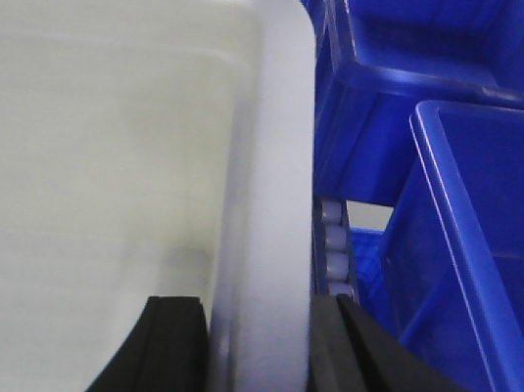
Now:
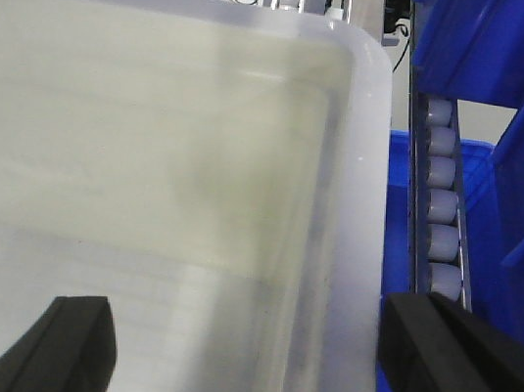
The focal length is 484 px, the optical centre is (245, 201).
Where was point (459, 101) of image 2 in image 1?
[348, 201]
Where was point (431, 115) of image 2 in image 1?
[325, 215]
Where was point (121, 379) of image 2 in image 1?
out of view
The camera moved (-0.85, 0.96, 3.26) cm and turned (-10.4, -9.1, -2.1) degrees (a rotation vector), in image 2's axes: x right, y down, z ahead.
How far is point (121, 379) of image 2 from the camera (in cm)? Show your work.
Same point in image 1: out of view, so can't triangulate
Estimated depth ≈ 32.7 cm
